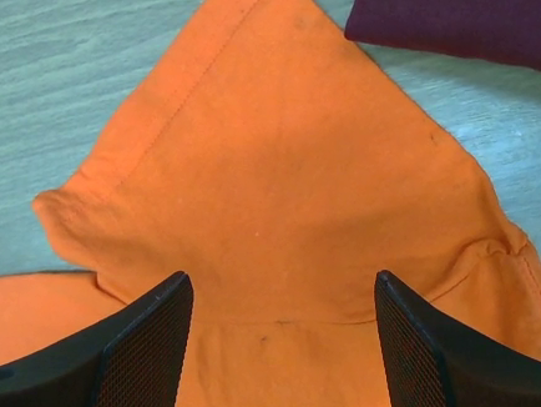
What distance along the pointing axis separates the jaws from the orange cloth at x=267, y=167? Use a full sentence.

The forward offset of the orange cloth at x=267, y=167 from the gripper's fingertips along the gripper's pointing direction is 79 millimeters.

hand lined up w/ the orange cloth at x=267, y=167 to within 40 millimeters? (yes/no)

yes

